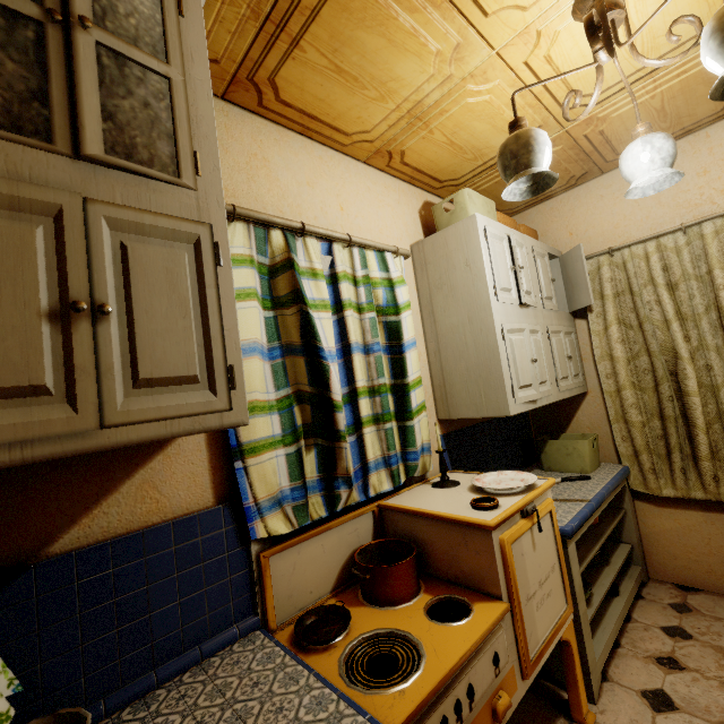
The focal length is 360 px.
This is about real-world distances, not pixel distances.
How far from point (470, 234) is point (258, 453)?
1.59 meters

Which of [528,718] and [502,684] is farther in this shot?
[528,718]

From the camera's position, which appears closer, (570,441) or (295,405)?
(295,405)

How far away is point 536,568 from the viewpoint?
1.48 meters

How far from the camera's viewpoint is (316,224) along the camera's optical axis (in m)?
1.82

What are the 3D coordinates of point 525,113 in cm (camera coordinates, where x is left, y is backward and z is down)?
(-87, -192, -132)

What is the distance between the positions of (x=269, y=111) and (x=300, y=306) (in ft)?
3.12

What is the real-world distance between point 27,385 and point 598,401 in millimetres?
3206

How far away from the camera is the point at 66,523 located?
3.36ft

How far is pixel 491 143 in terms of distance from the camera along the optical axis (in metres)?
2.13

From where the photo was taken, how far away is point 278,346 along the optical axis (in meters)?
1.55

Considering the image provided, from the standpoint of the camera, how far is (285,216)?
170 centimetres

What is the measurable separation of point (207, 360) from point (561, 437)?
2.85 m

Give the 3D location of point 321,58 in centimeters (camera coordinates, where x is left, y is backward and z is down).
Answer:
(16, -145, -122)

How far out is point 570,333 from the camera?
2.72 m

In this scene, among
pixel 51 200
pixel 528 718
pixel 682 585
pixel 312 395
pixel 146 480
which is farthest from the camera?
pixel 682 585

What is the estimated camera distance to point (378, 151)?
2057 mm

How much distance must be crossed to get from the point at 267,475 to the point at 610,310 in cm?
258

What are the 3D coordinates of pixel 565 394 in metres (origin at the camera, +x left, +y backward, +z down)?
(-1.37, -2.45, 0.22)

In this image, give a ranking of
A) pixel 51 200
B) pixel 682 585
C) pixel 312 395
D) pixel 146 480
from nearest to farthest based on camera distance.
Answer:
pixel 51 200 < pixel 146 480 < pixel 312 395 < pixel 682 585

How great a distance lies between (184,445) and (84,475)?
0.93ft

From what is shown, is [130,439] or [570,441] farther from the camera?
[570,441]

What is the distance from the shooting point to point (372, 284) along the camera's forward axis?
6.40ft
